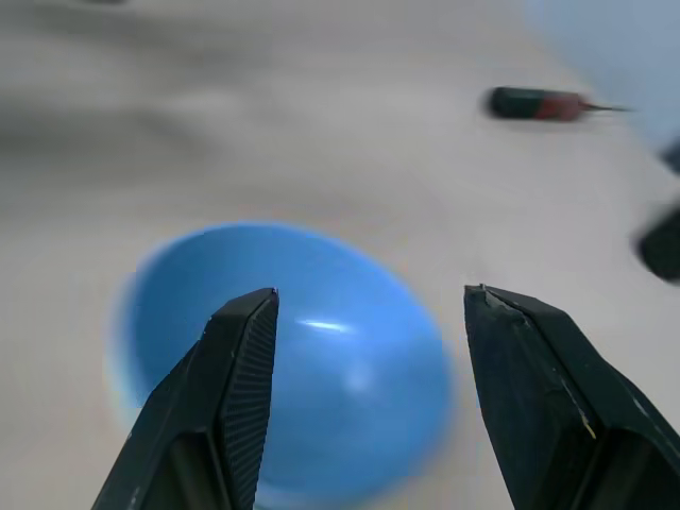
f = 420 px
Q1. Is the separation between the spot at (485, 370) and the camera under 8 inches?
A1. Yes

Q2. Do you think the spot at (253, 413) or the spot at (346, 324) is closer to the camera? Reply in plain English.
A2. The spot at (253, 413) is in front.

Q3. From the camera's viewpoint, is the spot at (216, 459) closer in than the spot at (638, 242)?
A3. Yes

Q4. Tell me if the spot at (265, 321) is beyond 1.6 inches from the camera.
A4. Yes

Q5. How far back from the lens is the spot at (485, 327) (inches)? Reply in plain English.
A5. It's roughly 3.4 inches from the lens.

